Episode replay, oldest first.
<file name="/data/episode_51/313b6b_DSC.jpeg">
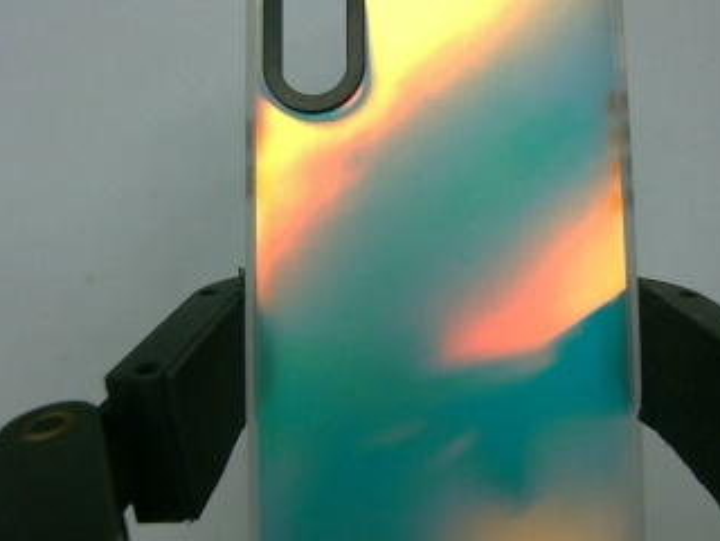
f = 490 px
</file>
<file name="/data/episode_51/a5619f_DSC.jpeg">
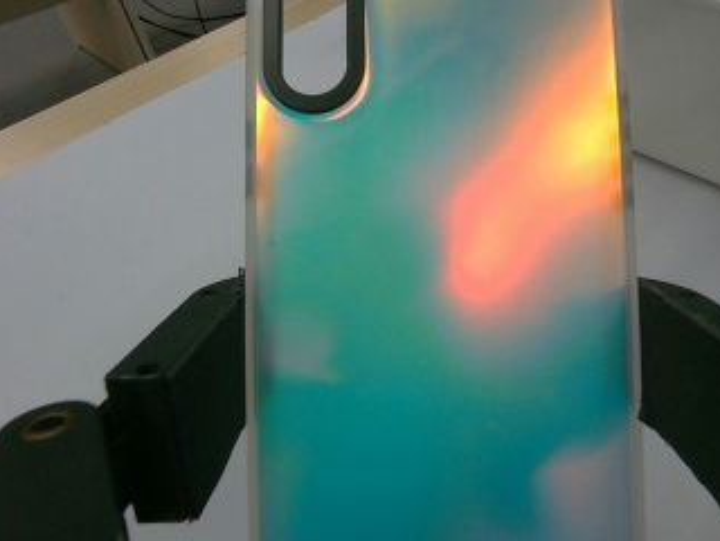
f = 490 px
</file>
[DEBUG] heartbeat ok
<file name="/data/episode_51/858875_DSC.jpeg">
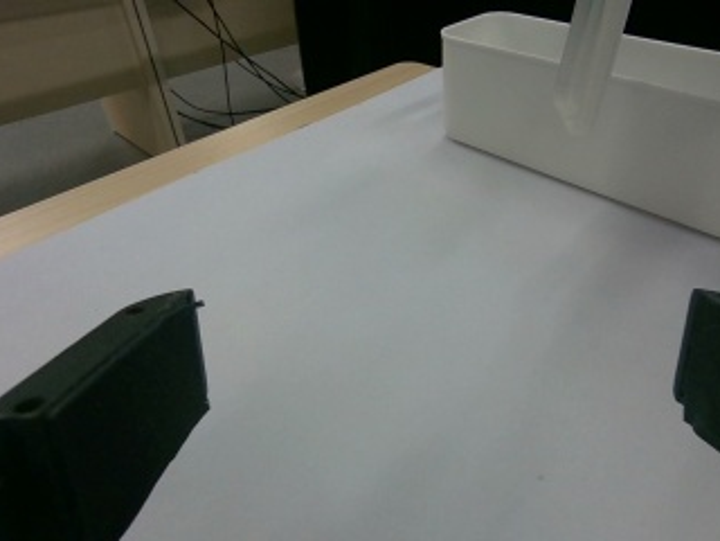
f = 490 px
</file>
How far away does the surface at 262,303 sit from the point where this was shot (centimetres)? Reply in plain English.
From the viewpoint of this photo, the surface at 262,303 is 30.7cm away.
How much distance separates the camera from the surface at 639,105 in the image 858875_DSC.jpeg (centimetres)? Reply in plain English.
The distance between the lens and the surface at 639,105 in the image 858875_DSC.jpeg is 31.1cm.
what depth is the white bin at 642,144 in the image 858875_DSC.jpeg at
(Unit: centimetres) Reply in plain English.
The depth of the white bin at 642,144 in the image 858875_DSC.jpeg is 32.3cm.
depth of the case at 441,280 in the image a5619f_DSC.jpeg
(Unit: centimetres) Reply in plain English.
Along the camera's viewing axis, the case at 441,280 in the image a5619f_DSC.jpeg is 8.1cm out.
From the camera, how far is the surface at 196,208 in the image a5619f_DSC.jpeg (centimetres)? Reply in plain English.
The surface at 196,208 in the image a5619f_DSC.jpeg appears at a camera distance of 29.4cm.
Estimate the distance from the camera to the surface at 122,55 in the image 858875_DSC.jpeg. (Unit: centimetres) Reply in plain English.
Relative to the camera, the surface at 122,55 in the image 858875_DSC.jpeg sits at a depth of 151.7cm.
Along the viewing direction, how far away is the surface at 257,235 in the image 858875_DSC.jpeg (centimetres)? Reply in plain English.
The surface at 257,235 in the image 858875_DSC.jpeg is at a depth of 36.0cm.
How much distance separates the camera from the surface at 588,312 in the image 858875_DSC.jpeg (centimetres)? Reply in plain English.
The depth of the surface at 588,312 in the image 858875_DSC.jpeg is 28.4cm.
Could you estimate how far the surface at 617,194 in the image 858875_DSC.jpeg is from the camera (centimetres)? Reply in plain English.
From the look of it, the surface at 617,194 in the image 858875_DSC.jpeg is 35.6cm from the camera.
